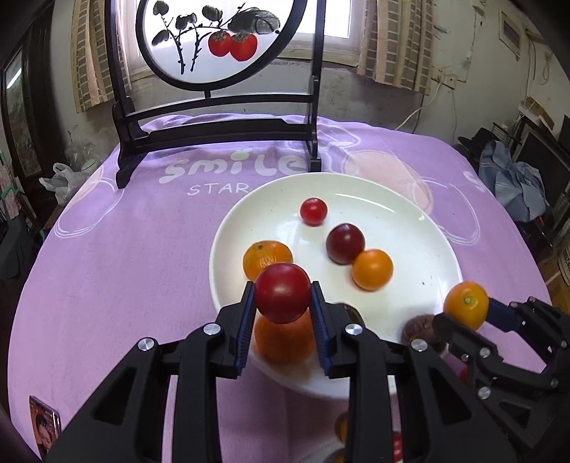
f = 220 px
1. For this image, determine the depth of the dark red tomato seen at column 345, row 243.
19.6 cm
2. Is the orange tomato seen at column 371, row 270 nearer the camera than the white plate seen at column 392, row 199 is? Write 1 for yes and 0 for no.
1
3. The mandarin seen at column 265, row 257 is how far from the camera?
17.5 cm
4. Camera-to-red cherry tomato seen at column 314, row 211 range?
23.4 cm
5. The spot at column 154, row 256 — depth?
21.6 cm
